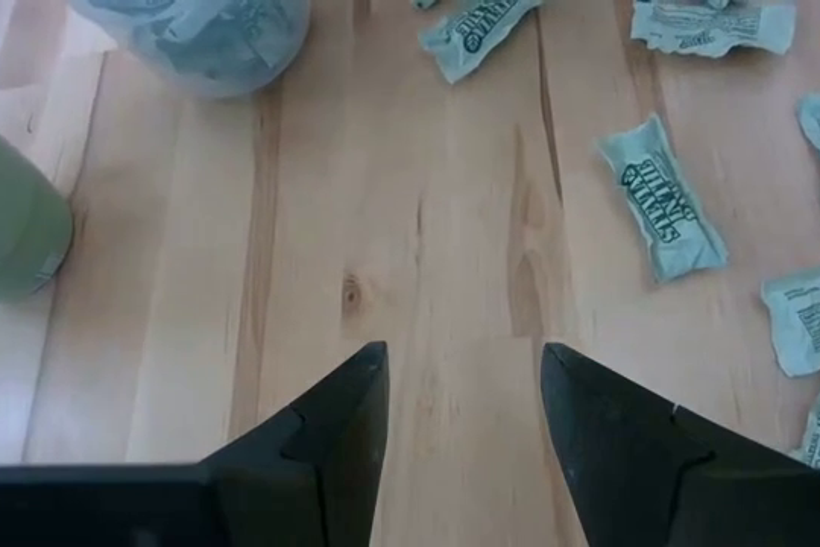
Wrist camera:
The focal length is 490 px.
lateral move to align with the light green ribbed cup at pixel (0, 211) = Left by 7in.
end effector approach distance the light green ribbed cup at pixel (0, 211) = 4in.
